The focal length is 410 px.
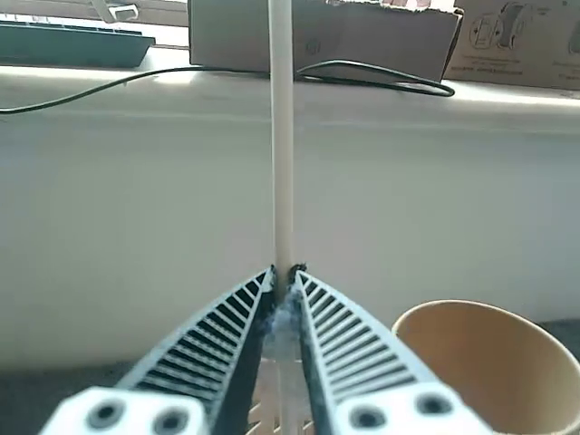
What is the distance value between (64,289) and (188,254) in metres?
0.10

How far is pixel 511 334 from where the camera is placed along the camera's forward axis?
18.8 cm

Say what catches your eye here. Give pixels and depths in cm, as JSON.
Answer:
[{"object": "paper cups", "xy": [488, 352], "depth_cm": 19.7}]

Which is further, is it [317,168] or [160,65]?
[317,168]

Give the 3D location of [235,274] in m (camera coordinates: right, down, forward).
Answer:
(-0.048, 0.051, 0.369)

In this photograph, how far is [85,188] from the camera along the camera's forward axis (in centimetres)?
30.0

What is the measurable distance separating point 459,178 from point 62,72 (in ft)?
1.05

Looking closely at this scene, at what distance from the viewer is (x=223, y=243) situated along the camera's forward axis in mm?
350

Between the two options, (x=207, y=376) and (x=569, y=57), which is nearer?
(x=207, y=376)

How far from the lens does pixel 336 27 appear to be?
0.867 feet

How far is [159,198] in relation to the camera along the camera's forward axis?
0.32 meters

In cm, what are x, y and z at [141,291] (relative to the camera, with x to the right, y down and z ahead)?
(-12.7, 6.4, 35.6)

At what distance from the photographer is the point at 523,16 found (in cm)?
36.1

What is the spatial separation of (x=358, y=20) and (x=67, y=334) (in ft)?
1.13

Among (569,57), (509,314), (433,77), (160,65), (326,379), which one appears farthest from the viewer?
(569,57)

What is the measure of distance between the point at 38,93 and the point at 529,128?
14.25 inches

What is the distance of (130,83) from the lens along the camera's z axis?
248 millimetres

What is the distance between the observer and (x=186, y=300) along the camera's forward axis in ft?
1.22
